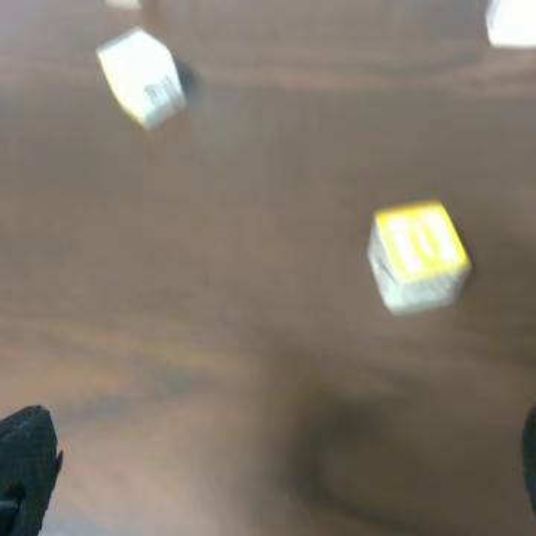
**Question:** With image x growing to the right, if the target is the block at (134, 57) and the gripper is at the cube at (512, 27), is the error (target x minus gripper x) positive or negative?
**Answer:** Negative.

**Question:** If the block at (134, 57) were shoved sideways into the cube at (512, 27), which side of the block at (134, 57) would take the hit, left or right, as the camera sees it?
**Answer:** Right.

